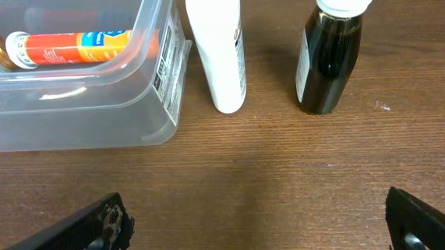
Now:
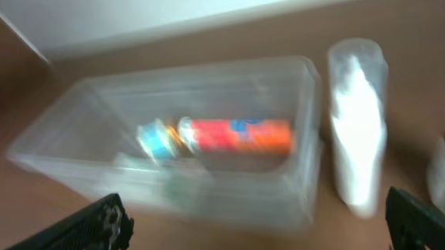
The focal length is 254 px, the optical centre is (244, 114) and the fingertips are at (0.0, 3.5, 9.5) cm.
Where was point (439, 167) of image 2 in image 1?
[301, 60]
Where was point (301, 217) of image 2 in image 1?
[162, 118]
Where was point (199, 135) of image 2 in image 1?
[38, 52]
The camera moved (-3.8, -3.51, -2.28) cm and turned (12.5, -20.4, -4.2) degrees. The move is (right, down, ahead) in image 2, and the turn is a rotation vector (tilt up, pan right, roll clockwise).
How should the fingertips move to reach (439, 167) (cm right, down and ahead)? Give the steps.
Same point in image 1: (301, 60)
Lens distortion: small
Corrected for the turn = (301, 60) rotated by (-12.5, 20.4, 4.2) degrees = (409, 121)
Shift in y = 121 - 167 = -46 px
Pixels from centre = 121 - 114 = 7 px
Depth = (focal length * move down - pixels from centre * move ahead) / shift = (254 * (-3.51) - 7 * (-2.28)) / (-46) = (-891.54 - (-15.96)) / (-46) = -875.58 / (-46) = 19.0 cm
Right of the camera ≈ 14.8 cm
Down from the camera ≈ 4.0 cm
From the fingertips = (right, down, depth) - fingertips = (14.8, 4.0, 19.0) - (0.0, 3.5, 9.5) = (14.8, 0.5, 9.5) cm
Between the fingers? no
